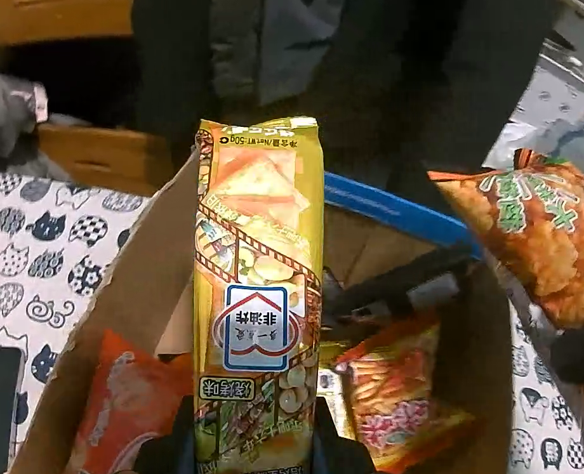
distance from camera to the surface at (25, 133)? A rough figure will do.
675 mm, roughly.

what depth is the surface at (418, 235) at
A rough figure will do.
The camera is 272 mm from the surface at (418, 235).

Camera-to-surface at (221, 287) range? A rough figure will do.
Maybe 104 mm.

